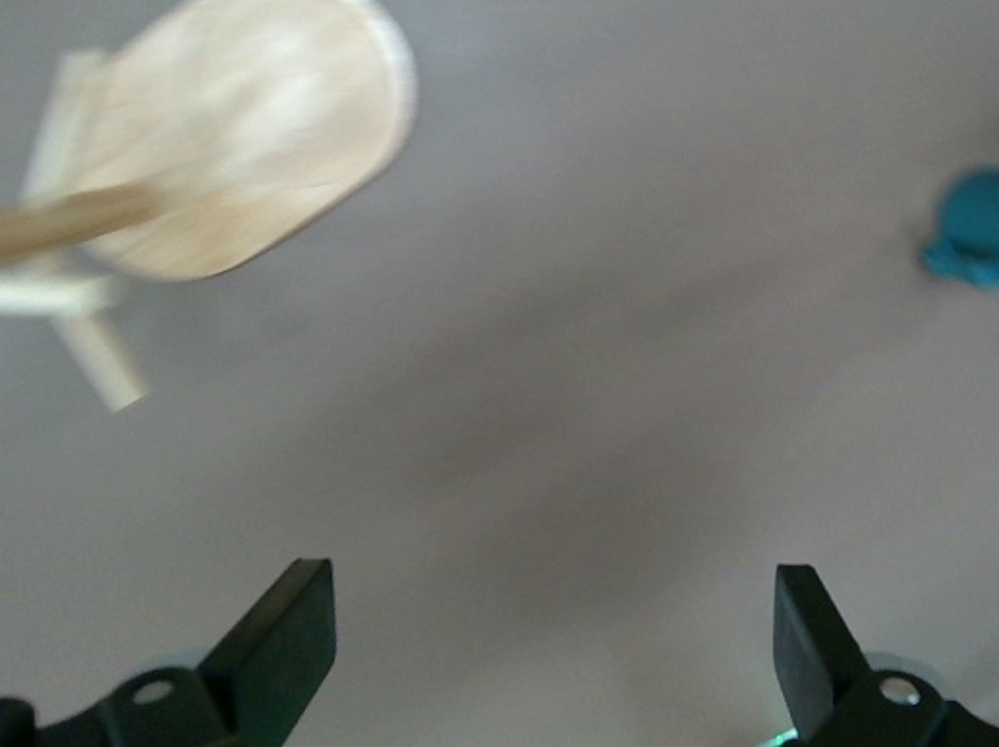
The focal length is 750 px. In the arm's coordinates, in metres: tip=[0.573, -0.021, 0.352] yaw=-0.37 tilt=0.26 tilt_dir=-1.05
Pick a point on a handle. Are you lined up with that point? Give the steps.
Handle: at (16, 234)
Spot straight below the gripper: (482, 259)
Error right in the image: about -0.189 m
Error up in the image: about 0.054 m
Image right, in the arm's axes = (cos(yaw), sin(yaw)) = (cos(-0.37), sin(-0.37)) = (0.932, -0.362)
Image up, in the arm's axes = (-sin(yaw), cos(yaw)) = (0.362, 0.932)
Move = error right * image right + error up * image up = -0.189 * (0.932, -0.362) + 0.054 * (0.362, 0.932) = (-0.157, 0.119) m
Goal = tip + move = (0.573, -0.021) + (-0.157, 0.119) = (0.416, 0.098) m
Length of the move = sqrt((-0.157)^2 + 0.119^2) = 0.197 m
Lined up (within 0.02 m)? 0.197 >= 0.02, so no
